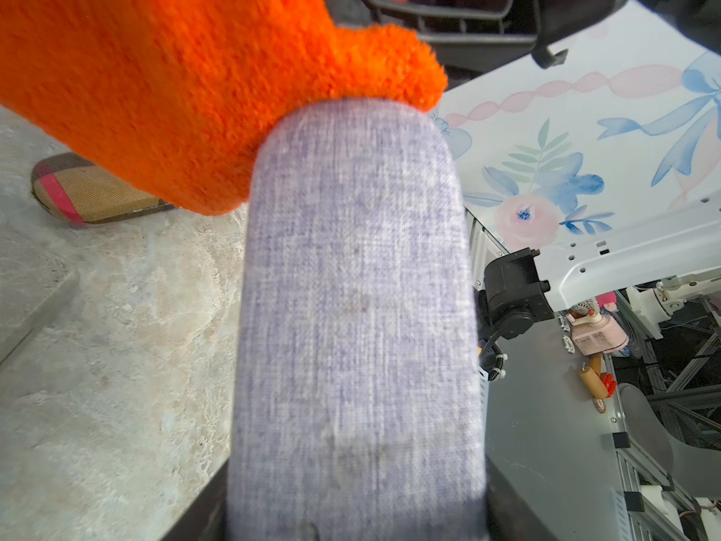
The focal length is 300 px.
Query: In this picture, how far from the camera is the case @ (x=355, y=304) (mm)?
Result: 68 mm
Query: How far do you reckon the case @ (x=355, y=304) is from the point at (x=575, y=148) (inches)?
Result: 25.8 in
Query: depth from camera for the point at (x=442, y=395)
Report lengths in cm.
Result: 6.8 cm
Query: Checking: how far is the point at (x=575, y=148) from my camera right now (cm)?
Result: 55.1 cm
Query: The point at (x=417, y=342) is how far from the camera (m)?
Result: 0.069 m
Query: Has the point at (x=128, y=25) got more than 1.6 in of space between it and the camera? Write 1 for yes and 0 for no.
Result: 1
